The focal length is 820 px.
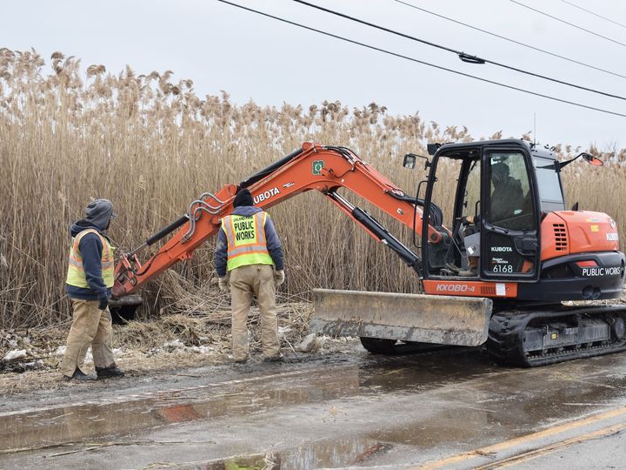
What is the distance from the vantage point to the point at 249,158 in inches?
511

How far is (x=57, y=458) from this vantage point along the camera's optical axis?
16.8ft

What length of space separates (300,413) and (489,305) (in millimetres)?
2721

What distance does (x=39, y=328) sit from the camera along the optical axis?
9910mm

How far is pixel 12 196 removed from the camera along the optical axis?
9960 mm

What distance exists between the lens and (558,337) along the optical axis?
9029 millimetres

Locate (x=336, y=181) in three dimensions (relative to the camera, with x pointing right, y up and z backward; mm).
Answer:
(279, 625, -9551)

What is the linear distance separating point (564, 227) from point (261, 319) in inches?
136

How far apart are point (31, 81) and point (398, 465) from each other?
337 inches

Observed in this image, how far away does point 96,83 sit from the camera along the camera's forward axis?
1222 cm

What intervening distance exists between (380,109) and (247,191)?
23.7ft

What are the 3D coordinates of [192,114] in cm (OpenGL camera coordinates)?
(-198, 198, -1339)

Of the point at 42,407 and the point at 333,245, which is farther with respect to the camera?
the point at 333,245

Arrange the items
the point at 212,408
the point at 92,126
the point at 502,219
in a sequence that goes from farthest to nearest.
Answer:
the point at 92,126
the point at 502,219
the point at 212,408

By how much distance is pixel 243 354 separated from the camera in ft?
29.3

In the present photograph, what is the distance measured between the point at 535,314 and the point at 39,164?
6.28 metres

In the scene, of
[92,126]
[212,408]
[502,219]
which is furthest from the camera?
[92,126]

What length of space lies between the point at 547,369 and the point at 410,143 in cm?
787

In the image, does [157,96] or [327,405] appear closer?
[327,405]

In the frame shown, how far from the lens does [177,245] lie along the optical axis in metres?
9.92

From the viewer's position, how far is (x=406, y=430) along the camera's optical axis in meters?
5.79

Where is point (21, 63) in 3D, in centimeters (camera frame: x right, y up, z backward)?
(-406, 239, -1133)

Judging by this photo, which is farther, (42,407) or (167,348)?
(167,348)
